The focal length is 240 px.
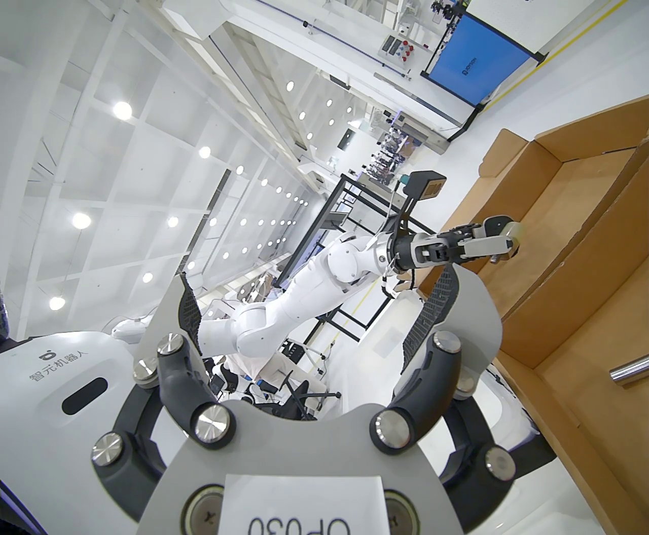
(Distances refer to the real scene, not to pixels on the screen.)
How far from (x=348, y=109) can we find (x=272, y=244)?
3289 millimetres

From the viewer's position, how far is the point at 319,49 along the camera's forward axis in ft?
8.515

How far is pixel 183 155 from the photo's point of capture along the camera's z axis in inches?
135.54

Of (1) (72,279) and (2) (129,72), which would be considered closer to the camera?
(2) (129,72)

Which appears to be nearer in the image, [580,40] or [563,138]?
[563,138]

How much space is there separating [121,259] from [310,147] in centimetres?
386.4

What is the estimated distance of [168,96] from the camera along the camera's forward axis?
2.852 m

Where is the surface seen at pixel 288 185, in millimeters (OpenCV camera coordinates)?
(-851, -1455, 5531)

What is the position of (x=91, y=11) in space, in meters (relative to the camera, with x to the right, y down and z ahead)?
(-2.027, -2.031, 1.783)

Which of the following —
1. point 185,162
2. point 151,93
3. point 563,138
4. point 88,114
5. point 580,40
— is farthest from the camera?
point 185,162

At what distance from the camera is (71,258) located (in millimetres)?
2794

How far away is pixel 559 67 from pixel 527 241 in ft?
8.484

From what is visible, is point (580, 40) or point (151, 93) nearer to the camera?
point (580, 40)

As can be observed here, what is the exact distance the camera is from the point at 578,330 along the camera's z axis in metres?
0.231

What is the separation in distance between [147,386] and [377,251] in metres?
0.376

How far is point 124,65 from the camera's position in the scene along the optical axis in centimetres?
229.0

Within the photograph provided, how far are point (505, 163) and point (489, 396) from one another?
44.0 cm

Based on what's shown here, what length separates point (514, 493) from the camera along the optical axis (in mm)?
188

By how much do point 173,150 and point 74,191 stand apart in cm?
127.2

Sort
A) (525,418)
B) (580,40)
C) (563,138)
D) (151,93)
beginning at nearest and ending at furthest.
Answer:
(525,418)
(563,138)
(580,40)
(151,93)

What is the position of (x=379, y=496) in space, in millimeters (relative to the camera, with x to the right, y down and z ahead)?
(11, 51, 46)

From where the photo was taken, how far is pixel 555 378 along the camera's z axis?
225 millimetres

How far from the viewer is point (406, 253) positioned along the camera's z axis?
0.377 meters
